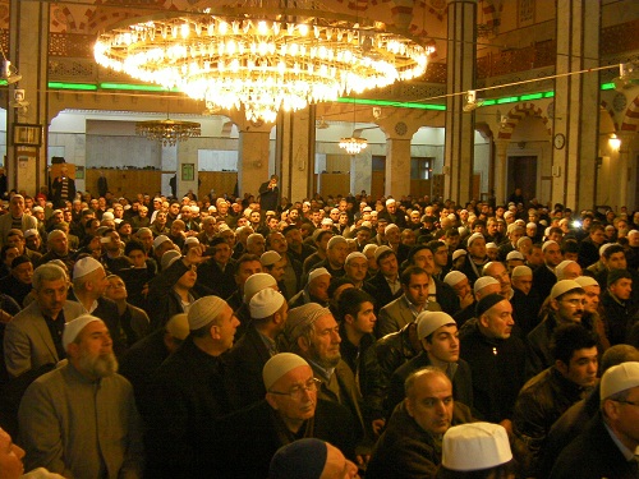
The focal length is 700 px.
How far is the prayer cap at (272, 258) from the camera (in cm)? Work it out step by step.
Endpoints: (259, 258), (281, 258)
True size ≈ 17.8 cm
Apparent size = 281 - 259 = 22 px
Distance = focal length · true size / apparent size = 700 · 17.8 / 22 = 566.4 cm
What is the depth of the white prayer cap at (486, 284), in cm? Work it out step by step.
Endpoints: (473, 288), (500, 284)
True size ≈ 18.7 cm
Apparent size = √((500 - 473)² + (288 - 284)²) = 27 px
Distance = focal length · true size / apparent size = 700 · 18.7 / 27 = 484.8 cm
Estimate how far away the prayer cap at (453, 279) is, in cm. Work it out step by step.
Endpoints: (445, 283), (462, 272)
True size ≈ 14.5 cm
Apparent size = √((462 - 445)² + (283 - 272)²) = 20 px
Distance = focal length · true size / apparent size = 700 · 14.5 / 20 = 507.5 cm
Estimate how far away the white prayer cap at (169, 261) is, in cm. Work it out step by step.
Endpoints: (161, 269), (180, 253)
True size ≈ 21.7 cm
Apparent size = √((180 - 161)² + (269 - 253)²) = 25 px
Distance = focal length · true size / apparent size = 700 · 21.7 / 25 = 607.6 cm
